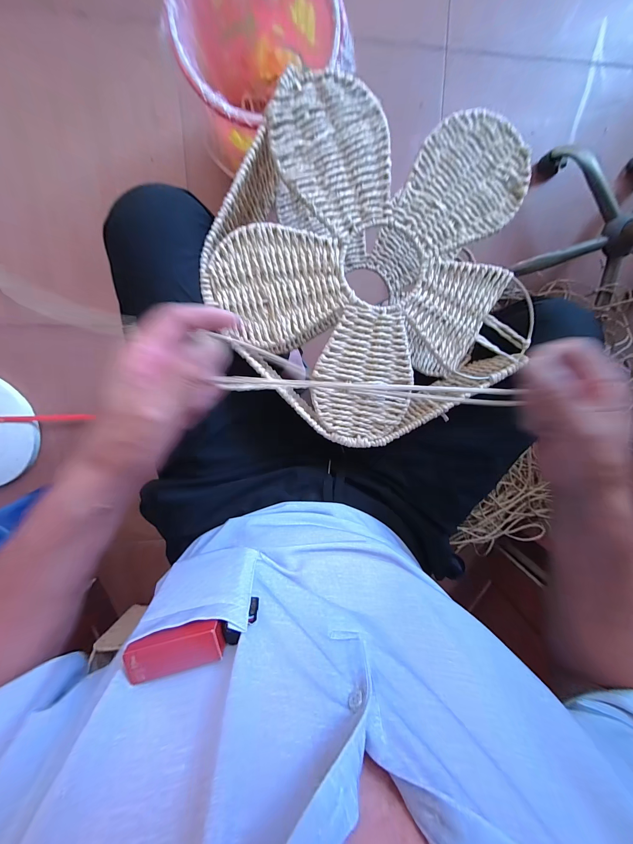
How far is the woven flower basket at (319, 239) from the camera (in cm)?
33.9
